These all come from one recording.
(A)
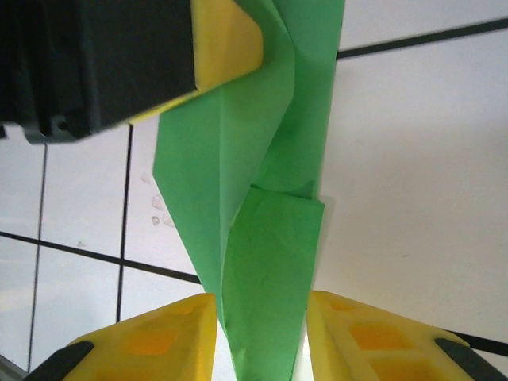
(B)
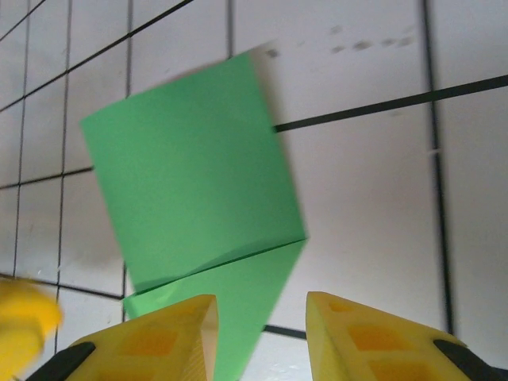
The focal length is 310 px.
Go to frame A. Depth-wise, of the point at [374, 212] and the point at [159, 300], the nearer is the point at [374, 212].
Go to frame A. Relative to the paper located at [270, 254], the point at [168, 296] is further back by 31 millimeters.
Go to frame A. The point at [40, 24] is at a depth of 92 millimeters.
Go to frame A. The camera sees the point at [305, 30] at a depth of 131 millimeters.
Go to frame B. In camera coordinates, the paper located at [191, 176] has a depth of 176 millimeters.
